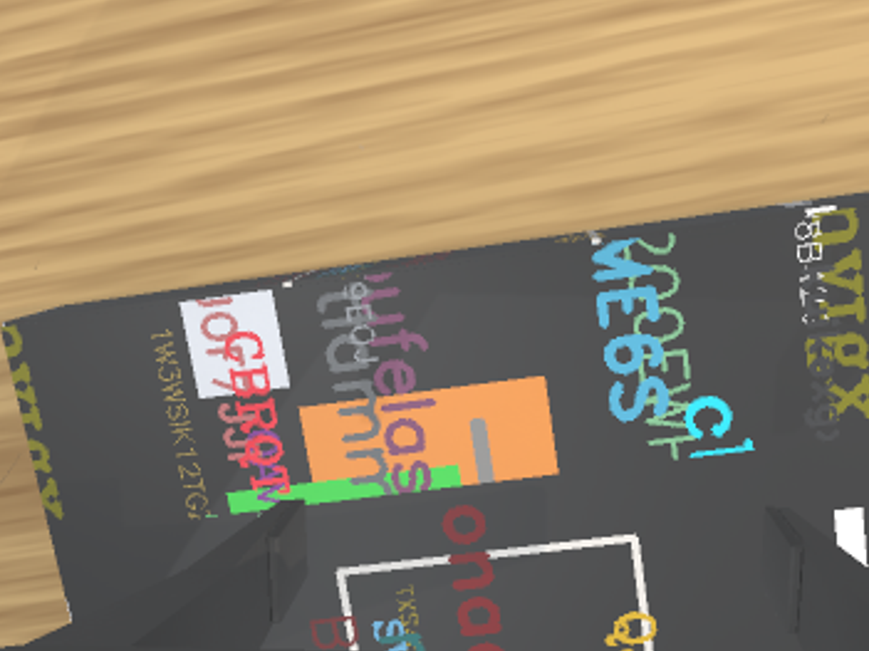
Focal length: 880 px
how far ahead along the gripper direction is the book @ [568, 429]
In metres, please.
0.033 m.

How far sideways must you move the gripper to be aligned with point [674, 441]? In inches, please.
Right by 1.2 in.

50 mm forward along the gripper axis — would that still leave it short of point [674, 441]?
No.

